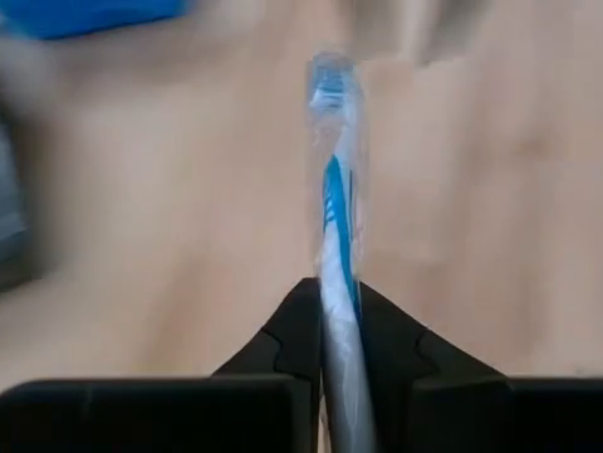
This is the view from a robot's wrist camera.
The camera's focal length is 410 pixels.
How far off is pixel x=423, y=152 from whoever took this picture (mm)?

231 millimeters.

From the camera's point of view, which is nearer: pixel x=382, y=352 or pixel x=10, y=208?

The nearer one is pixel x=382, y=352.

When you look at this picture and think about how far things are from the camera, which would you say is nearer, pixel x=44, y=361 or pixel x=346, y=345?

Pixel x=346, y=345 is in front.

What is the distance between the camera and pixel x=513, y=227 (mm)?

Depth: 210 millimeters.

